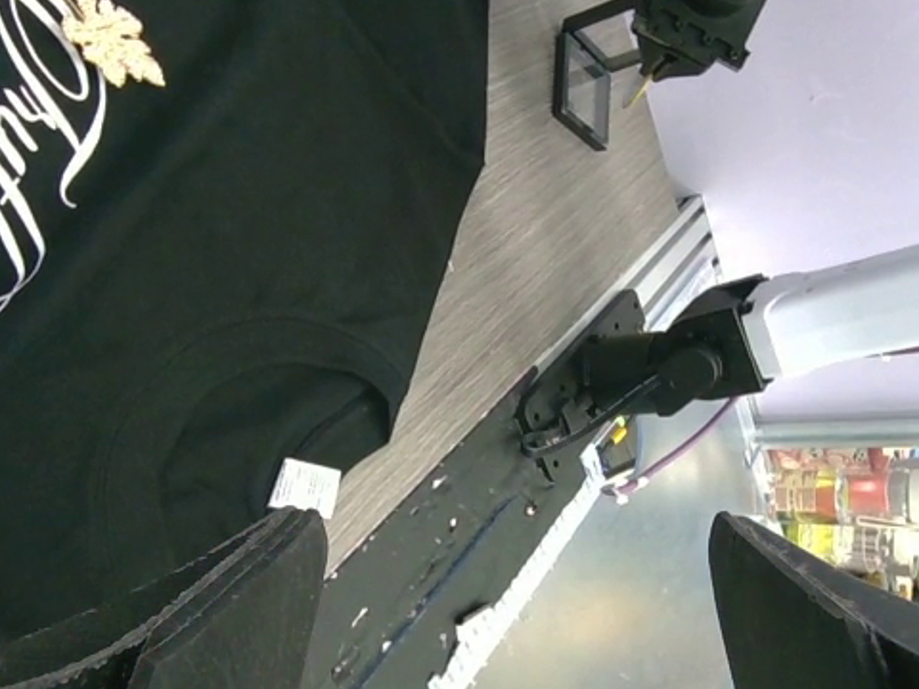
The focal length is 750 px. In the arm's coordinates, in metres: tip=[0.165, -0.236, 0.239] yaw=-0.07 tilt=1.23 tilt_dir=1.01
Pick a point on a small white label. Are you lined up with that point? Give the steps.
Small white label: pixel (307, 487)
Going straight down, the gripper lands at: (50, 510)
Error right in the image ~ 0.112 m
Error up in the image ~ 0.011 m
Image right, in the arm's axes = (cos(yaw), sin(yaw)) = (cos(-0.07), sin(-0.07)) = (0.998, -0.070)
Image up, in the arm's axes = (-sin(yaw), cos(yaw)) = (0.070, 0.998)
Move = error right * image right + error up * image up = 0.112 * (0.998, -0.070) + 0.011 * (0.070, 0.998) = (0.113, 0.003) m
New position = tip + move = (0.165, -0.236) + (0.113, 0.003) = (0.278, -0.233) m
Length of the move = sqrt(0.113**2 + 0.003**2) = 0.113 m
Lined up (within 0.02 m)? 0.113 >= 0.02, so no
